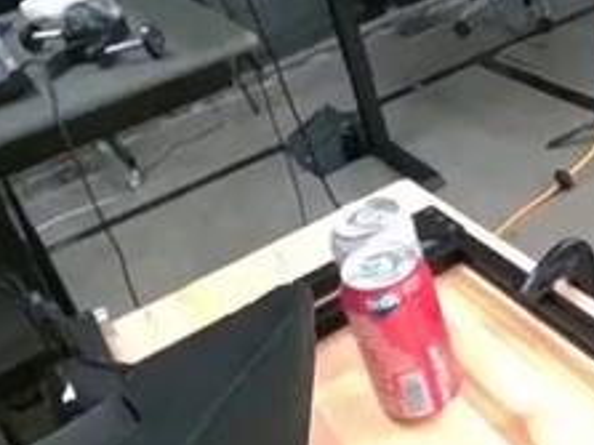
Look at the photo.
Question: the depth at the spot at <344, 374>?
Answer: 2.3 ft

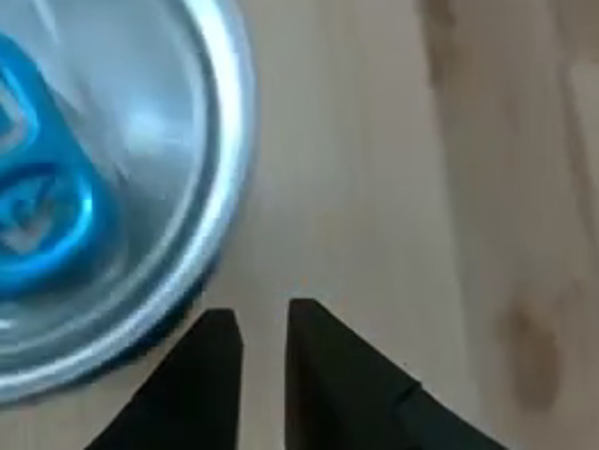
Question: the depth at the spot at <561, 400>?
Answer: 0.8 ft

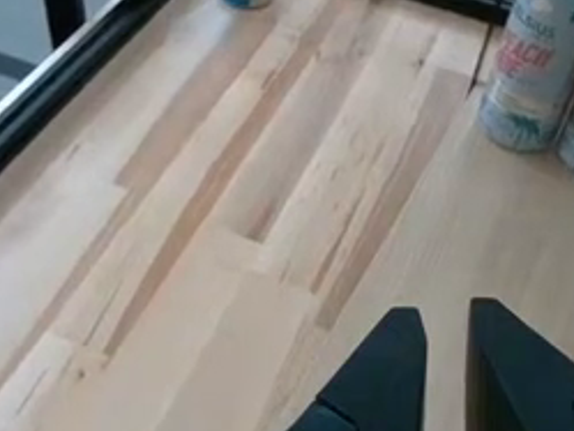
Question: the depth at the spot at <418, 263>?
Answer: 1.4 ft

